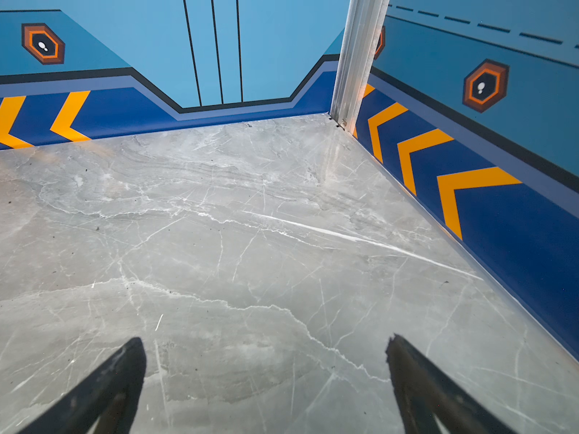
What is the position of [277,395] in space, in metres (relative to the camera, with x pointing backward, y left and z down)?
(-0.158, 0.008, 0.106)

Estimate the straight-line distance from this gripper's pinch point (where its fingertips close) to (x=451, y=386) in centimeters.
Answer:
5.9

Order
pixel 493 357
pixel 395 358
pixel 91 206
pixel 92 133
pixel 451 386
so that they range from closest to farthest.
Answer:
pixel 451 386 → pixel 395 358 → pixel 493 357 → pixel 91 206 → pixel 92 133

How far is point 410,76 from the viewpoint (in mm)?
347

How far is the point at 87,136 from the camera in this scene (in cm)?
36.6

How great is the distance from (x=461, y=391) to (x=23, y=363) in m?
0.24

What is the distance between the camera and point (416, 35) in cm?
32.8

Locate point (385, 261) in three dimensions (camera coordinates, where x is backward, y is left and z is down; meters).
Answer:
(-0.236, -0.087, 0.038)

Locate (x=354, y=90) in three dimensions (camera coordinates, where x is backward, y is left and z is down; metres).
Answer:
(-0.444, -0.114, -0.213)

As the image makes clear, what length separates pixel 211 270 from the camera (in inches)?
8.35

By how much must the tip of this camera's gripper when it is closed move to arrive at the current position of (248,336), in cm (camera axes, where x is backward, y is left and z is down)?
(-8.3, 2.1, 3.4)

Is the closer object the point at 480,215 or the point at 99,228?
the point at 99,228

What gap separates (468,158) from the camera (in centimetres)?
29.8

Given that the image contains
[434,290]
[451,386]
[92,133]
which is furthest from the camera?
[92,133]

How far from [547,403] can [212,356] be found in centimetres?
21.7

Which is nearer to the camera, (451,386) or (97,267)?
(451,386)

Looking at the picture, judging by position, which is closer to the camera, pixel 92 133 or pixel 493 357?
pixel 493 357

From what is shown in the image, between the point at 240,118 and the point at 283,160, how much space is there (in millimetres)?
164

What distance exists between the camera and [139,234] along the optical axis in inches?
9.04

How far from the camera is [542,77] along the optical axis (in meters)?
0.23

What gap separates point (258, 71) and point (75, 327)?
397 mm

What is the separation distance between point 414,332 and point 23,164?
1.554ft

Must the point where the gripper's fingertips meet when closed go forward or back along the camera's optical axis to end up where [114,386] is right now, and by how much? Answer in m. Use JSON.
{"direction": "back", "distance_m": 0.022}

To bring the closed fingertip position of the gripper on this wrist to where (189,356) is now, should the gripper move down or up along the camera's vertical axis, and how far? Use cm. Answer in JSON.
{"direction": "down", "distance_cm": 4.3}

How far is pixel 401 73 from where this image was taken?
1.182ft

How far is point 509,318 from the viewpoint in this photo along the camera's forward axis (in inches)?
8.30

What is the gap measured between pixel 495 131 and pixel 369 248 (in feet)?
0.57
